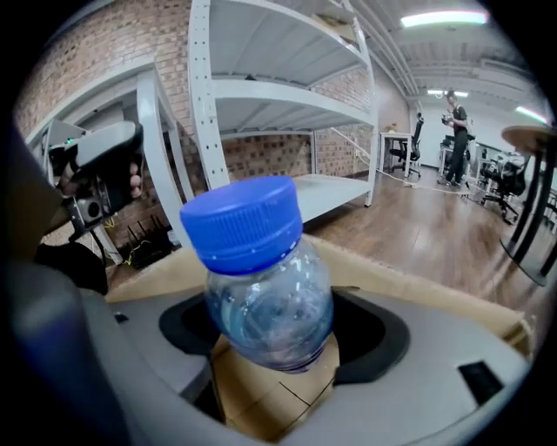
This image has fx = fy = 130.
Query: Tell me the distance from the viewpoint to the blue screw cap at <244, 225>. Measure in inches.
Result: 2.2 in
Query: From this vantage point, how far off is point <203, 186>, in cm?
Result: 85.7 cm
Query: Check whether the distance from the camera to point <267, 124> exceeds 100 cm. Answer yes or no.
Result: No
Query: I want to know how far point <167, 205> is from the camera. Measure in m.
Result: 0.302 m
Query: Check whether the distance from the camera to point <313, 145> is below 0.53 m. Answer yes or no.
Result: No
